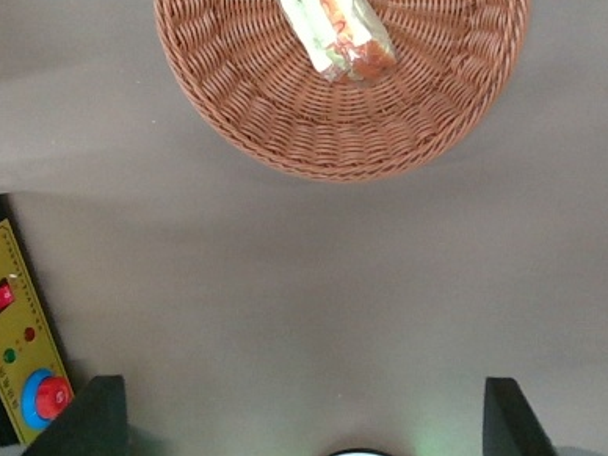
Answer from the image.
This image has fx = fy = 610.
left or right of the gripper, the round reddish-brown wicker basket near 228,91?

left

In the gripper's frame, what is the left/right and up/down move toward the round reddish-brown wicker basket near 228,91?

left: 96 mm / up: 77 mm

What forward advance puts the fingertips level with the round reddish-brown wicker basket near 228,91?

approx. 384 mm

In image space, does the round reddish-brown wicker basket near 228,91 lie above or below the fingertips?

above

